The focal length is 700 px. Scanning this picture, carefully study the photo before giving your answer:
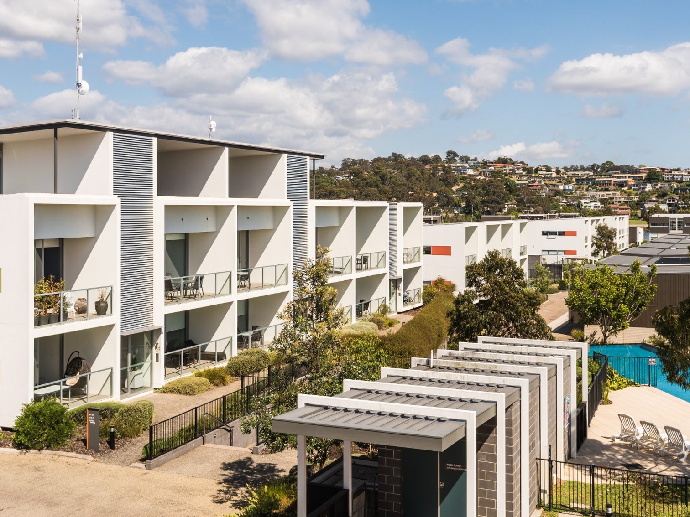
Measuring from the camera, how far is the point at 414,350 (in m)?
27.3

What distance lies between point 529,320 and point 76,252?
1681cm

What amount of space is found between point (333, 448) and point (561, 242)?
63.9 m

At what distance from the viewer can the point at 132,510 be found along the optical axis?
49.5 ft

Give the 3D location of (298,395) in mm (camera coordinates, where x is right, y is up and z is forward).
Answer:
(-861, -2527, 13029)

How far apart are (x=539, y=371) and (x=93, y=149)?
16.4m

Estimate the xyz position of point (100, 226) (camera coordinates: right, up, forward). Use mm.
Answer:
(-8170, 1061, 23882)

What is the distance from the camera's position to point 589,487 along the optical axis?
1610cm

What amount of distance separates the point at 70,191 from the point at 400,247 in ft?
75.0

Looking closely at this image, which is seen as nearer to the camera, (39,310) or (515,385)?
(515,385)

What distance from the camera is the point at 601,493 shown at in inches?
615

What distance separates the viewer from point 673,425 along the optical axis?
22.6 meters

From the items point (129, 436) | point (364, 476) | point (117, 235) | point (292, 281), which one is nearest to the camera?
point (364, 476)

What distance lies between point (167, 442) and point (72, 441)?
277cm

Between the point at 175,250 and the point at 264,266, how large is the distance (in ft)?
13.8

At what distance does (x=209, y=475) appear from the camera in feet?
56.8

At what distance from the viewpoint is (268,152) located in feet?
106

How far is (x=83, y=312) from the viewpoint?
22.6 metres

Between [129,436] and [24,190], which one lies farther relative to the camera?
[24,190]

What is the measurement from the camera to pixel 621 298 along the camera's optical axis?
3379 cm

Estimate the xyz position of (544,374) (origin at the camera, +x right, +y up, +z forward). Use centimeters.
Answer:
(444, -259, 1551)

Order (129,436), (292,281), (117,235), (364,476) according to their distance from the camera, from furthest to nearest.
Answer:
(292,281)
(117,235)
(129,436)
(364,476)
